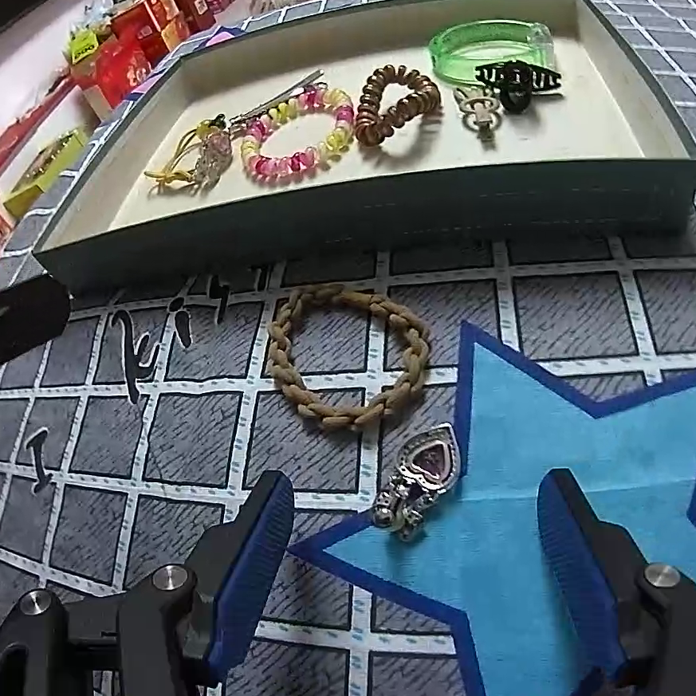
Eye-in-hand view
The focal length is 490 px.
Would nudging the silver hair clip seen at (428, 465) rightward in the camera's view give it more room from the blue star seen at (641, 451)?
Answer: no
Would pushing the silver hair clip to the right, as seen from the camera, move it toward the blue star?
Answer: yes
